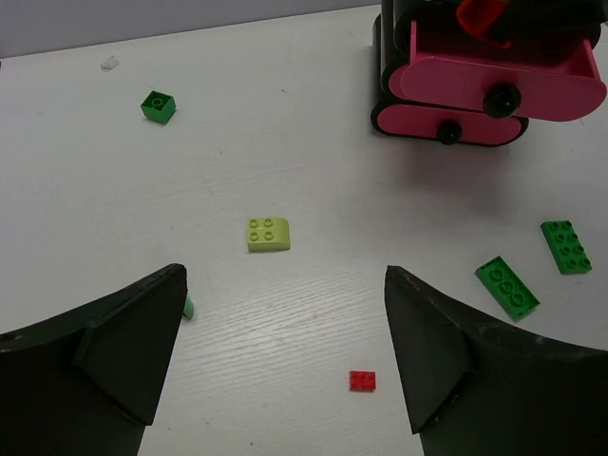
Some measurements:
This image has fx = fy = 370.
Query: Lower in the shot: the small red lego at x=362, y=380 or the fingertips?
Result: The small red lego at x=362, y=380.
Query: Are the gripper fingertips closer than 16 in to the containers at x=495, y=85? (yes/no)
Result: Yes.
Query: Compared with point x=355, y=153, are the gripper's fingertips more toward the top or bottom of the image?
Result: Bottom.
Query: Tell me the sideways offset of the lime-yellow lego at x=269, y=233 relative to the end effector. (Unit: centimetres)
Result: Left 2.6 cm.
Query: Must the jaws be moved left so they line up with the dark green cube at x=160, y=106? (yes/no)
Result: Yes.
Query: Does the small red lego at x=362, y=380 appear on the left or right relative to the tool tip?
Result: Right.
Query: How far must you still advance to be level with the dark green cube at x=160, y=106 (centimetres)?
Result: 35.7 cm.
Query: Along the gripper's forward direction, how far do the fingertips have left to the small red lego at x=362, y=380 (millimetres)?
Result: 33 mm.
